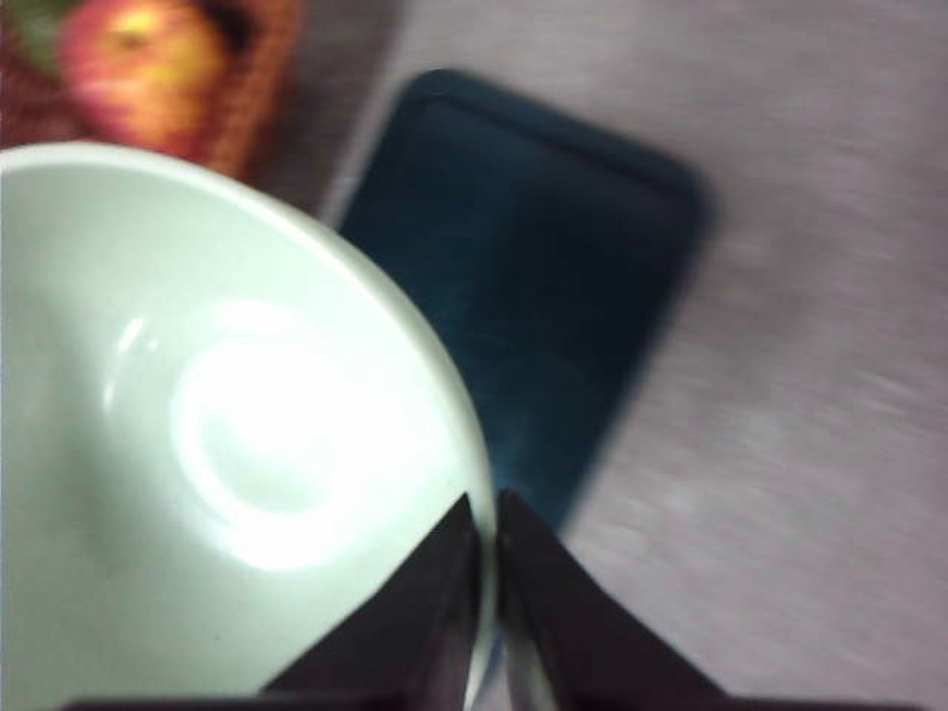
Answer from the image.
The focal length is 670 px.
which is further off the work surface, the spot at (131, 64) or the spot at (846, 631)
It's the spot at (131, 64).

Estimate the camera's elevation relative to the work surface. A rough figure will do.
It's 30 centimetres up.

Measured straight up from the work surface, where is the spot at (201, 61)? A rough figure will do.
Its height is 6 centimetres.

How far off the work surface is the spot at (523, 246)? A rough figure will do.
It's 0 centimetres up.

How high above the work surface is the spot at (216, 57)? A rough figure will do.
Its height is 5 centimetres.

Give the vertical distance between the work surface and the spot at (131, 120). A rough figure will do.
It's 6 centimetres up.

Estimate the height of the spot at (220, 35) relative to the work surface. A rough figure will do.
Its height is 5 centimetres.

